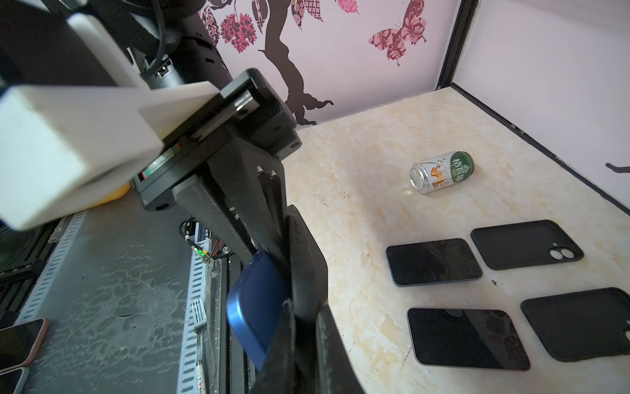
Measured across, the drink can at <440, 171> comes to 6.3cm.
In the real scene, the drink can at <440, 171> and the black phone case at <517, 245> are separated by 17.4cm, point to point.
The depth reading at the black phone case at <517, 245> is 39.6cm.
